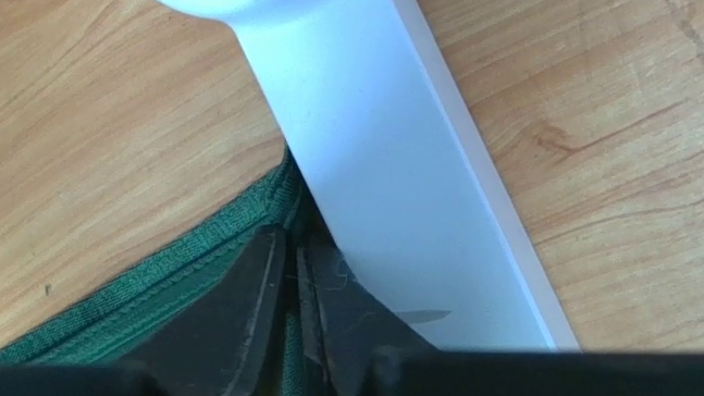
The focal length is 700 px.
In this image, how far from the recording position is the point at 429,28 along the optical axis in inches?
5.22

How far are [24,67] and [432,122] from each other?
0.342 ft

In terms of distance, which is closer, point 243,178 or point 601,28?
point 601,28

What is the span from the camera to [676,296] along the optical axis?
13.6 cm

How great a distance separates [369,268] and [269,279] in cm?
2.4

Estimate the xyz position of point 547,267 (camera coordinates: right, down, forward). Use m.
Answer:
(0.038, 0.013, 0.140)

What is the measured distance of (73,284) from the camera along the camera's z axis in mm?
173

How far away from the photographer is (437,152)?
122 millimetres

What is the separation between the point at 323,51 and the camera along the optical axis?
122 millimetres

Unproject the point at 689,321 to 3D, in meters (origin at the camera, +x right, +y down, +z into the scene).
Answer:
(0.062, 0.023, 0.136)

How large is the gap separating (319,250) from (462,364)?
93 millimetres

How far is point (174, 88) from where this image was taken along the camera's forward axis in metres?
0.15

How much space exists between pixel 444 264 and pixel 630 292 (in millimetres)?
39

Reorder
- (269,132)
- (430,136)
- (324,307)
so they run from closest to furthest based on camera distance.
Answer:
(324,307), (430,136), (269,132)

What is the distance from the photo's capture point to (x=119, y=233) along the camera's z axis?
0.17m

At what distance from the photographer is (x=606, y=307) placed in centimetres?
14.0

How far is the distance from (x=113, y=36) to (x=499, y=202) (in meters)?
0.09

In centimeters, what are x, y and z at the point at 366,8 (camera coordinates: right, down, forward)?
(0.2, -3.2, 11.8)

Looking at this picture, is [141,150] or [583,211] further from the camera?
[141,150]

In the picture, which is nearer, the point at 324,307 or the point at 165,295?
the point at 324,307

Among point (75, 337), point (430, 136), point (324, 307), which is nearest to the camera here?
point (324, 307)

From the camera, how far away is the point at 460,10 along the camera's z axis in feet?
0.44
